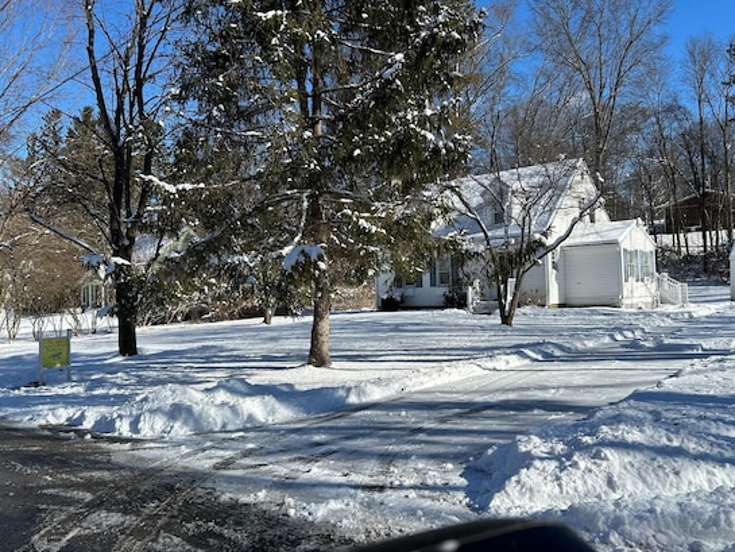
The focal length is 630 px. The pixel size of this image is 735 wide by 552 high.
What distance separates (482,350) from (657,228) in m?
63.2

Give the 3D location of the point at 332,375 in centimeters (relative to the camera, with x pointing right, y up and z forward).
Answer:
(-64, -183, 1163)

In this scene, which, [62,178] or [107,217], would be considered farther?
[107,217]

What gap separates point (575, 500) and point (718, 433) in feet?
6.12

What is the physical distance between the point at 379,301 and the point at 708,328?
17.3 meters

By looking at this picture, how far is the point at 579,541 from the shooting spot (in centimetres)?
128

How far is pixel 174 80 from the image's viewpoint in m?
13.7

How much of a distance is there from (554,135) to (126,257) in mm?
14386

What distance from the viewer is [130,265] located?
1366 cm

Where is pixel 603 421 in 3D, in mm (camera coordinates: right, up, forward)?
(2526, -1558, 6782)

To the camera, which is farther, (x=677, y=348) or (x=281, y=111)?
(x=677, y=348)

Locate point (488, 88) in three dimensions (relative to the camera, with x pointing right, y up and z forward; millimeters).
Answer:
(3962, 6118, 20607)

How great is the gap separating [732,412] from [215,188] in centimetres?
837

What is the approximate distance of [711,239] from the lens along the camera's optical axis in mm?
50449

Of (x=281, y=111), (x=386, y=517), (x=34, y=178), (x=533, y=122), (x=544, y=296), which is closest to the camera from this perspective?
(x=386, y=517)

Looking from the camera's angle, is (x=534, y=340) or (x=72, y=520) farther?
(x=534, y=340)

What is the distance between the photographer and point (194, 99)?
11.4 m

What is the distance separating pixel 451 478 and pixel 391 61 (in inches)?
281

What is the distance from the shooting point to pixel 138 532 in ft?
16.5

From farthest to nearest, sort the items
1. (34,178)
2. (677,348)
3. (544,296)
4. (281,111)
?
(544,296) → (34,178) → (677,348) → (281,111)

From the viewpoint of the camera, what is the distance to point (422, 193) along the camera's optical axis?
11894mm

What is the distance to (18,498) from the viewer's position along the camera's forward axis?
239 inches

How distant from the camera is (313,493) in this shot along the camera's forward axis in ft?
19.1
